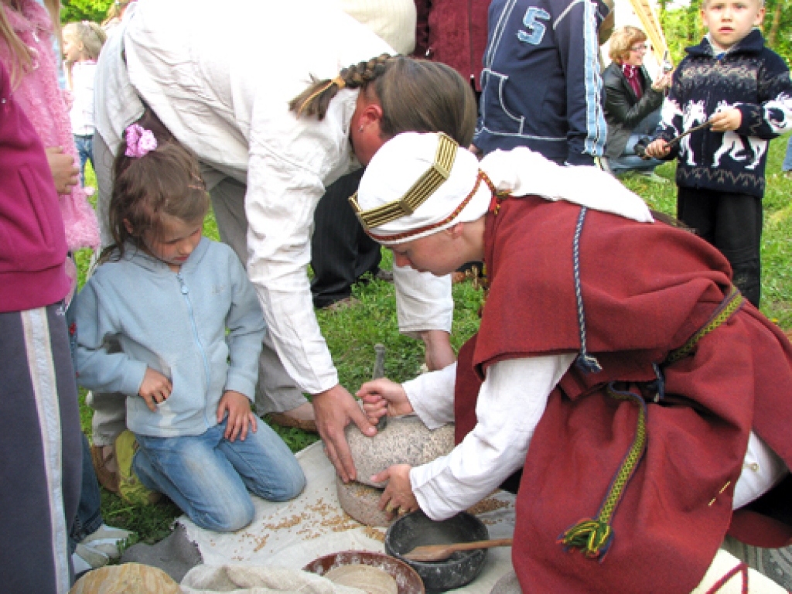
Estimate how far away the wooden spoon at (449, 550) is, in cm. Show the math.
Edge pixels: (402, 555), (510, 546)
Physical span across the view ~ 31.6 cm
Apparent span = sqrt((510 - 402)**2 + (555 - 546)**2) = 108 px
Focal length ~ 720 px
Distance = focal length * physical span / apparent span = 720 * 31.6 / 108 = 210.7 cm
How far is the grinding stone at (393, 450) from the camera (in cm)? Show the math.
Edge pixels: (352, 458), (454, 435)
Physical span across the view ~ 34.5 cm
Apparent span = sqrt((454 - 352)**2 + (458 - 435)**2) = 105 px
Distance = focal length * physical span / apparent span = 720 * 34.5 / 105 = 236.6 cm
